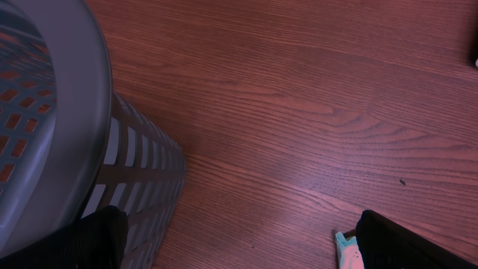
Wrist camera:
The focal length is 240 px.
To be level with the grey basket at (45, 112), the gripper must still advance 22.1 cm.
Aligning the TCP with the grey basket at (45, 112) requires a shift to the left.
